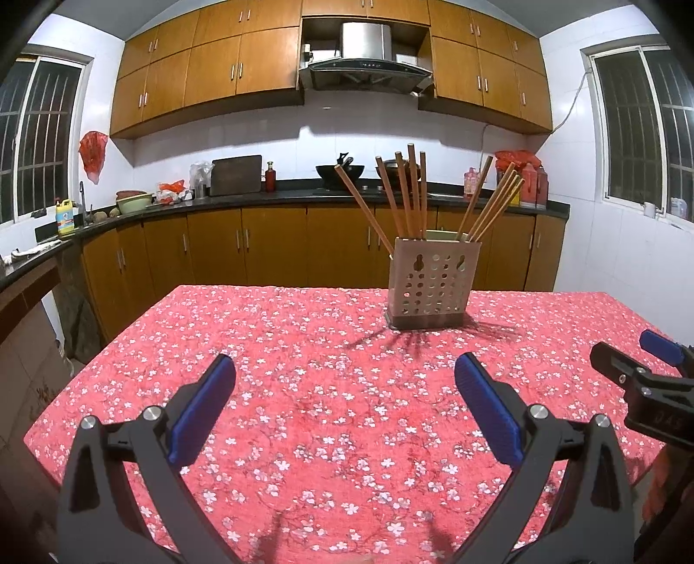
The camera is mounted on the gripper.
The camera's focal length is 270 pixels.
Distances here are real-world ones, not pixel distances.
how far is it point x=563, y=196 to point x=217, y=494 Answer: ~2.45 m.
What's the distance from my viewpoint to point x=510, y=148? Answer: ~1.83 m.
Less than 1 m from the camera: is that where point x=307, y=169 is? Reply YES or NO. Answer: NO.
